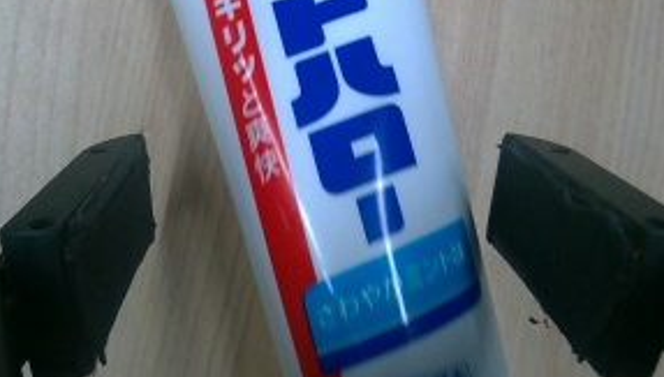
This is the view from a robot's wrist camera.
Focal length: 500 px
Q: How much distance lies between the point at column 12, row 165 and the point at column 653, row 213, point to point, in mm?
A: 120 mm
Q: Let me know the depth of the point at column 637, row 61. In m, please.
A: 0.13 m
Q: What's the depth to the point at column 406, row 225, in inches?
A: 3 in
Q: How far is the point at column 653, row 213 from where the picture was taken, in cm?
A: 7 cm
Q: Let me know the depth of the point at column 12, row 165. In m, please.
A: 0.11 m
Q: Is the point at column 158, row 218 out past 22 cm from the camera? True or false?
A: false
